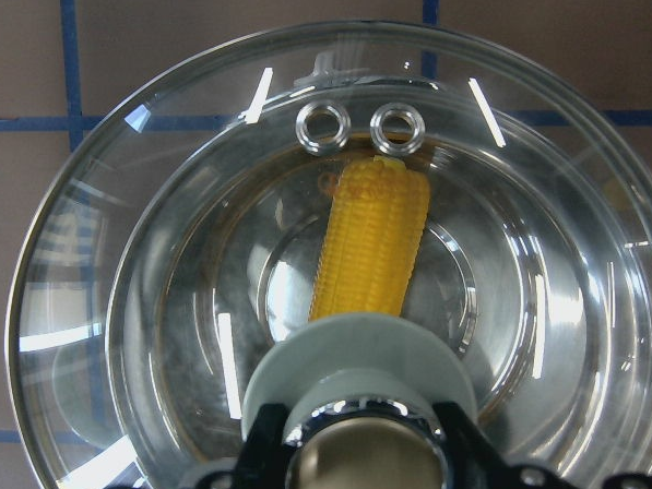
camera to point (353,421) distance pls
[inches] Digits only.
4.8
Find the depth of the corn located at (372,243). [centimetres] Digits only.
25.4
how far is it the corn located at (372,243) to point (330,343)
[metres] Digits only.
0.116
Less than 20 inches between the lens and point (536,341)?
Yes
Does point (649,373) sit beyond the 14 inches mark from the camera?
No
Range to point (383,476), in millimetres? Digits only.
120
